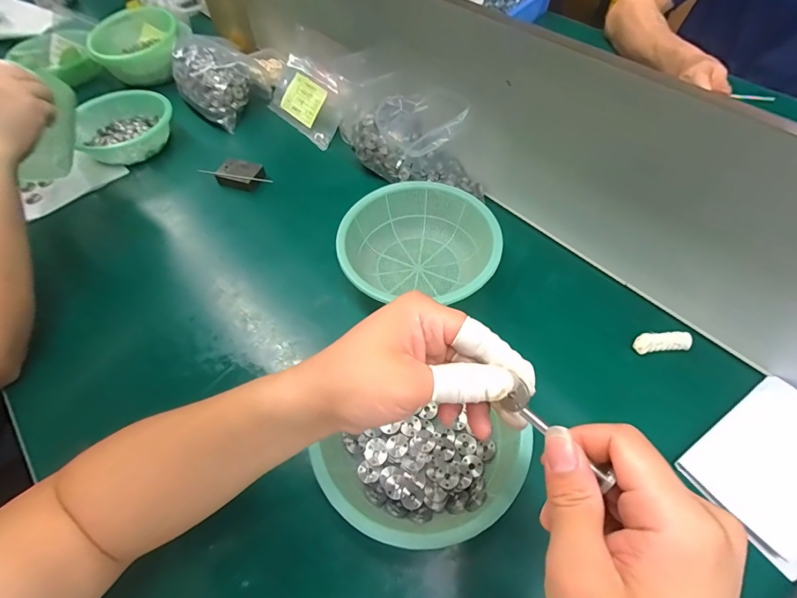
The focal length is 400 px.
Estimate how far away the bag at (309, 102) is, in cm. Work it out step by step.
Opposite edges: (276, 85), (338, 126)
Actual size ~ 12.8 cm
Size in pixels = sqrt((338 - 276)**2 + (126 - 85)**2) = 74 px
Depth = focal length * actual size / size in pixels = 400 * 12.8 / 74 = 69.2 cm
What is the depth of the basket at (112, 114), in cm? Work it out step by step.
Opposite edges: (75, 127), (170, 127)
Actual size ~ 15.9 cm
Size in pixels = 170 - 75 = 95 px
Depth = focal length * actual size / size in pixels = 400 * 15.9 / 95 = 66.9 cm
